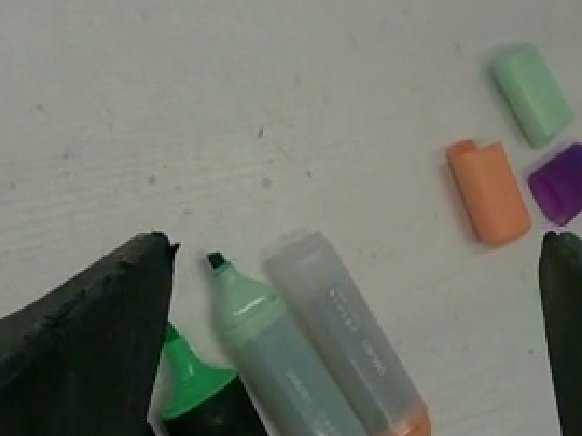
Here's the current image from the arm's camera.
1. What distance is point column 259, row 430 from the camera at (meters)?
around 0.292 meters
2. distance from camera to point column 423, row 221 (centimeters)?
around 33.9 centimeters
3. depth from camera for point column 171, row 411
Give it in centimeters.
around 28.3 centimeters
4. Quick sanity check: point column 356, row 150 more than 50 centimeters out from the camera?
nope
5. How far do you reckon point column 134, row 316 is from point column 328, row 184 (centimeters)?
around 20.0 centimeters
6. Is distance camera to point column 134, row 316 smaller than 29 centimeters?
yep
